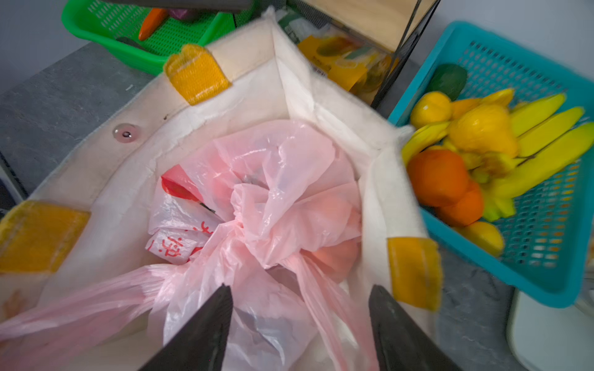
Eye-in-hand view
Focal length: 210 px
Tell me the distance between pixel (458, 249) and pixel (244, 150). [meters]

Going straight from pixel (458, 249) to pixel (244, 150) covers 0.254 meters.

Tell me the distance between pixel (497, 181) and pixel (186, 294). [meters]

Going straight from pixel (497, 181) to pixel (186, 294) covers 0.398 meters.

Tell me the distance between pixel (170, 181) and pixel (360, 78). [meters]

Going straight from pixel (170, 181) to pixel (360, 78) covers 0.295 meters.

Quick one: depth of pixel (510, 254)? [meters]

Relative to the camera, pixel (510, 254) sits at a depth of 0.290 meters.

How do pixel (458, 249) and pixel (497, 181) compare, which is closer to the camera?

In the depth comparison of pixel (458, 249) and pixel (497, 181), the closer one is pixel (458, 249).

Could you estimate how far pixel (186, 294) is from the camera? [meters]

In this image, the depth of pixel (186, 294) is roughly 0.175 meters.

